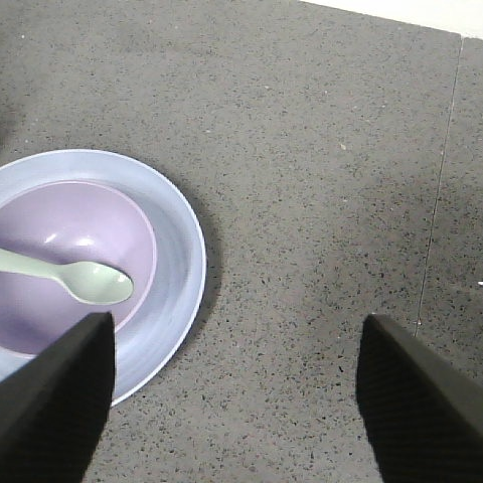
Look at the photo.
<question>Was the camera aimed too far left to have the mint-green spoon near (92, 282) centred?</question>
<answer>No.</answer>
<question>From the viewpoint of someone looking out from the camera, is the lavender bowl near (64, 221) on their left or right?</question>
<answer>Left.</answer>
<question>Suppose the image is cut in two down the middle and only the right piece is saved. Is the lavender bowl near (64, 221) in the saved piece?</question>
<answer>No.</answer>
